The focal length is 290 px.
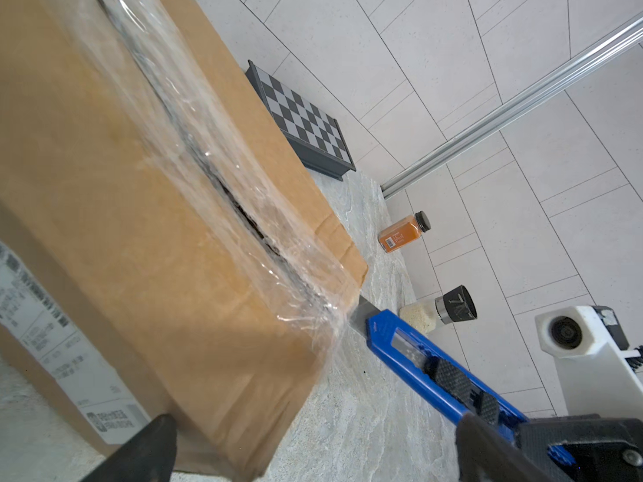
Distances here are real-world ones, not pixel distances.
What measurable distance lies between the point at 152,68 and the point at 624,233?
0.78 m

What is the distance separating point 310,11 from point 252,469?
567 mm

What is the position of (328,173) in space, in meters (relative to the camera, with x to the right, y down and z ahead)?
(0.013, -0.124, 0.598)

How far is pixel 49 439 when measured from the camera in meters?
0.16

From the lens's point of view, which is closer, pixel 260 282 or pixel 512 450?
pixel 512 450

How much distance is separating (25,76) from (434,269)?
0.79 metres

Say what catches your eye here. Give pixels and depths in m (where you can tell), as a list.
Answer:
- shipping label (2, 291): 0.097 m
- clear tape (200, 133)

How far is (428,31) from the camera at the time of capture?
549 millimetres

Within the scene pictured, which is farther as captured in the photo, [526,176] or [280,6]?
[526,176]

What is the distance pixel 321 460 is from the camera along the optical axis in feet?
0.96

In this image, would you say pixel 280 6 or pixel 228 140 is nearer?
pixel 228 140

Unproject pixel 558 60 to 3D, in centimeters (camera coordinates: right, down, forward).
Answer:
(49.5, -35.1, 64.7)

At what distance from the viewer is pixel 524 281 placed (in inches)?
25.14

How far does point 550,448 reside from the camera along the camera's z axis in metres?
0.16

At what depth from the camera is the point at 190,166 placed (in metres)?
0.11

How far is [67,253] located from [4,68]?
0.177 ft

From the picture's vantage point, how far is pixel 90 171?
0.09m

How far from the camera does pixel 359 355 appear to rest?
1.397ft
